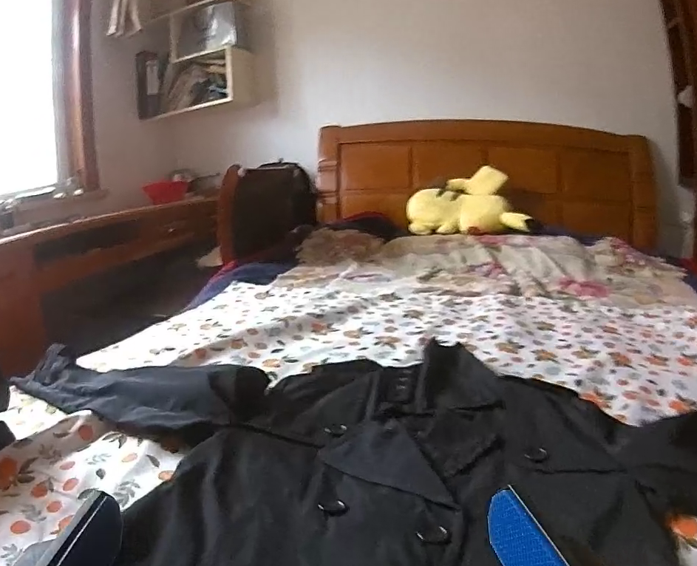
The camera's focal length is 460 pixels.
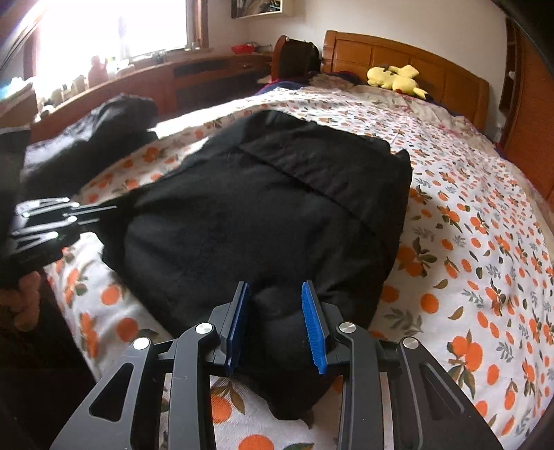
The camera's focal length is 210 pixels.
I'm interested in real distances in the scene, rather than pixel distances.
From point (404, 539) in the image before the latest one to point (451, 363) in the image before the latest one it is 0.34 meters.
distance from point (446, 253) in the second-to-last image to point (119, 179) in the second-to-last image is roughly 1.55 meters
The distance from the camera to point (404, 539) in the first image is 0.31 meters.
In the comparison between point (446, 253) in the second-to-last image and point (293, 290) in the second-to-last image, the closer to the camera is point (293, 290) in the second-to-last image.
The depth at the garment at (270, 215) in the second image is 0.15 meters.
